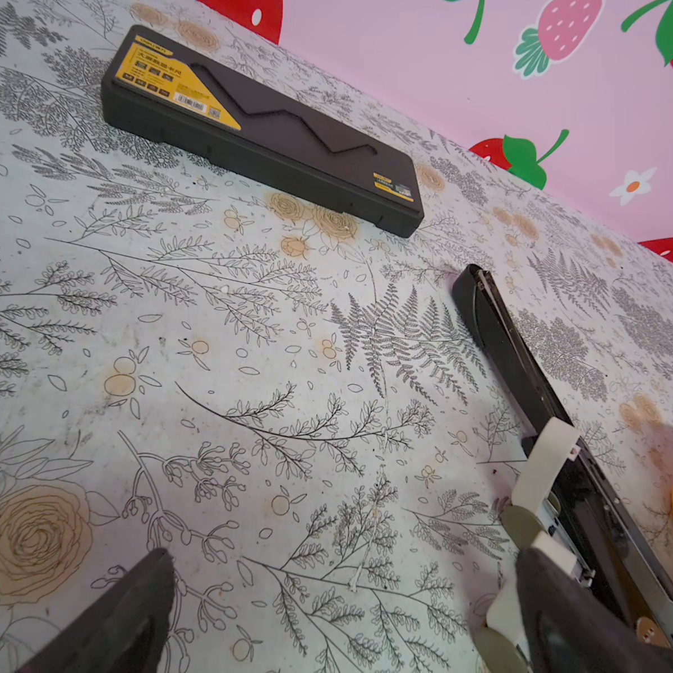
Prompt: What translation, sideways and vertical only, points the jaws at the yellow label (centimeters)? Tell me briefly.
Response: Just 11.7 cm to the left and 12.7 cm up.

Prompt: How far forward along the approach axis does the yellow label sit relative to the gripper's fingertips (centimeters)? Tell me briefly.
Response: About 25.7 cm, forward only.

